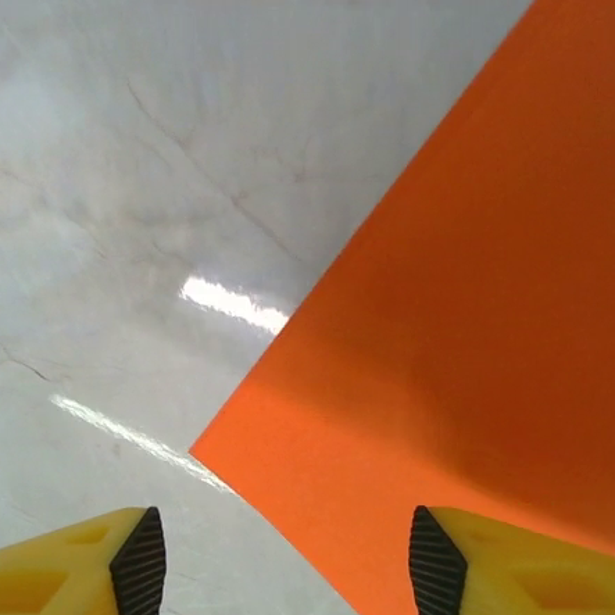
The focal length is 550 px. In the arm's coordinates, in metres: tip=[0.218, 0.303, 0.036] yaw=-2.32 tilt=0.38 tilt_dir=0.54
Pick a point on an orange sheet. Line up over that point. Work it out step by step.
Orange sheet: at (508, 354)
Where the gripper would land: (332, 449)
Offset right in the image ≈ 0.032 m
Offset up in the image ≈ 0.027 m
Image right, in the arm's axes = (cos(yaw), sin(yaw)) = (cos(-2.32), sin(-2.32)) = (-0.681, -0.732)
Image up, in the arm's axes = (-sin(yaw), cos(yaw)) = (0.732, -0.681)
Move = offset right × image right + offset up × image up = 0.032 × (-0.681, -0.732) + 0.027 × (0.732, -0.681) = (-0.002, -0.042) m
Target = tip + move = (0.218, 0.303) + (-0.002, -0.042) = (0.216, 0.261) m
Length of the move = √((-0.002)² + (-0.042)²) = 0.042 m
Lined up before moving (within 0.02 m)? 0.042 ≥ 0.02, so no
